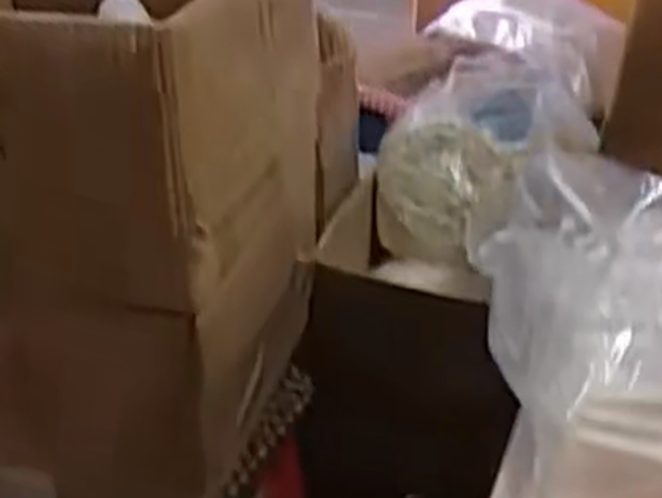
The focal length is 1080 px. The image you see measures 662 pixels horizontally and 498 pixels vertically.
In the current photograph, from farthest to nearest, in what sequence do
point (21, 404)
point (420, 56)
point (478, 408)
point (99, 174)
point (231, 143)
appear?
point (420, 56)
point (478, 408)
point (231, 143)
point (21, 404)
point (99, 174)

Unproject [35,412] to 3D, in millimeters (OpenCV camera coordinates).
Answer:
(-209, 117, 787)

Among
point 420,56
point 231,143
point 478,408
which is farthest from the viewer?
point 420,56

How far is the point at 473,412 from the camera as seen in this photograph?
3.489ft

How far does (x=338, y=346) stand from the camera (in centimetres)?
110.5

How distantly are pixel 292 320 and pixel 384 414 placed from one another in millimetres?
246

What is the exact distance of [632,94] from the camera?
97.3 centimetres

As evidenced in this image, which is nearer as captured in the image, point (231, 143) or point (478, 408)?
point (231, 143)

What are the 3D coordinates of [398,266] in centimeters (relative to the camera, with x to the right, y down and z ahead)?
(7.8, 2.0, 123.5)

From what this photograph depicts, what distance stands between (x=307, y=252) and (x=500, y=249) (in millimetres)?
419

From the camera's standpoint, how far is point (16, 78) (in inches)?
26.40

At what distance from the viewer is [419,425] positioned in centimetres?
110.1

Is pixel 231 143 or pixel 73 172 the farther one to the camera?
pixel 231 143

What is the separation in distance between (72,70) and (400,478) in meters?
0.64

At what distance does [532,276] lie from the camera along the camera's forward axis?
61.5cm

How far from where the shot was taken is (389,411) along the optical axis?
1.11m

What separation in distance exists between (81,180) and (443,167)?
60.5 centimetres

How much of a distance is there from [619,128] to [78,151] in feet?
1.79

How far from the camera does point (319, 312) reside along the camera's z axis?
1095mm

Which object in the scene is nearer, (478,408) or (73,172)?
(73,172)

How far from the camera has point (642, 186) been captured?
28.90 inches

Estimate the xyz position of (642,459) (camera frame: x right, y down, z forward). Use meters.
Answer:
(0.163, 0.110, 0.552)

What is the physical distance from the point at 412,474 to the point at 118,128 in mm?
605
